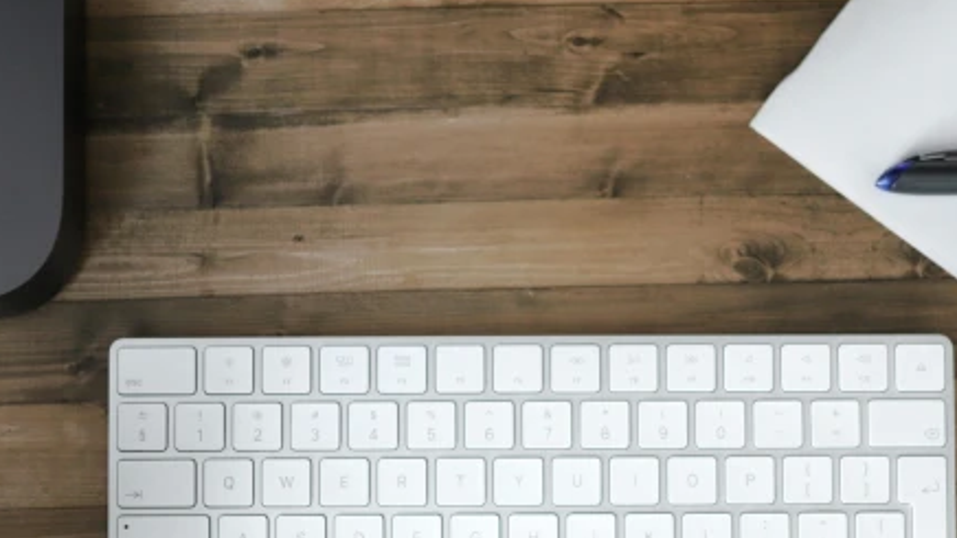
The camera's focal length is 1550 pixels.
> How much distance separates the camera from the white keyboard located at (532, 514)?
About 510 mm
